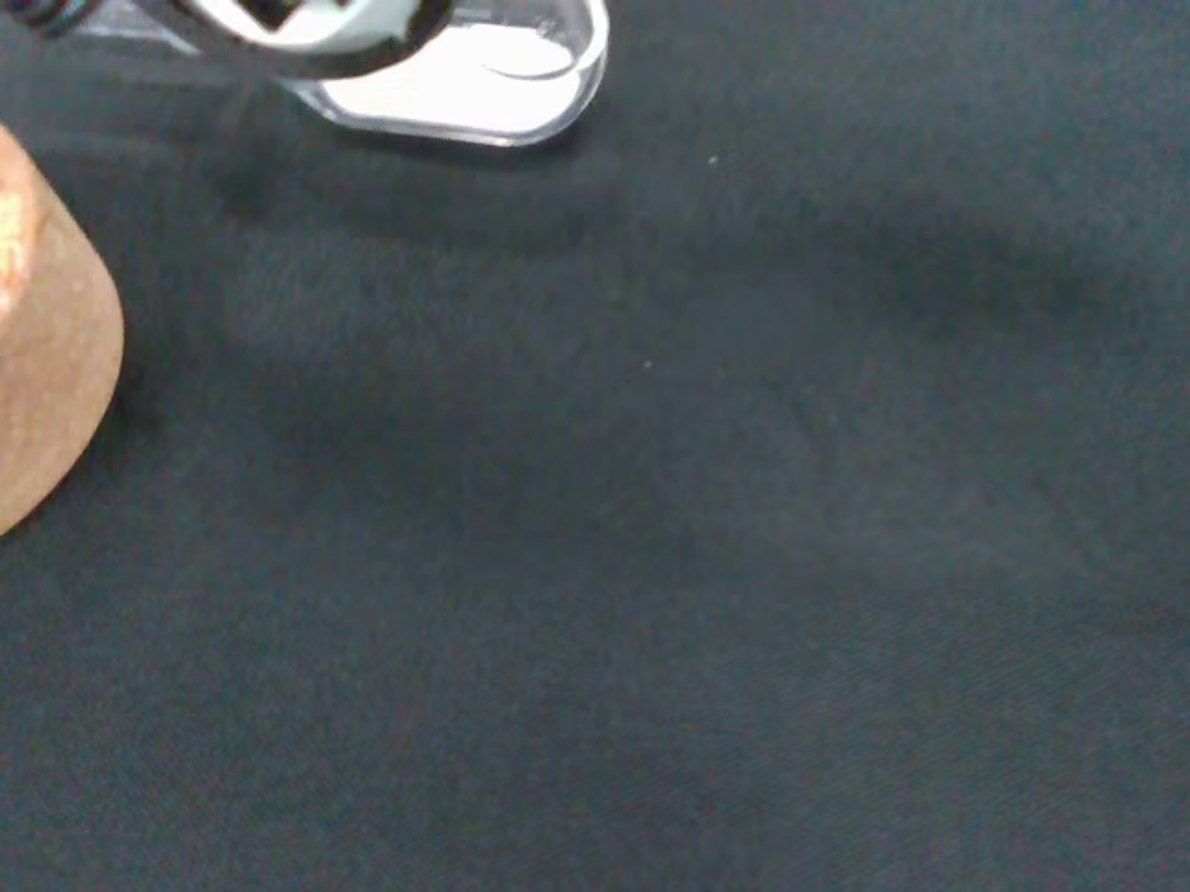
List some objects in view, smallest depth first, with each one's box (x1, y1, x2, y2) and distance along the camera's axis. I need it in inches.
brown cylindrical object: [0, 128, 123, 535]; 6.6 in
clear plastic container: [84, 0, 610, 147]; 8.2 in

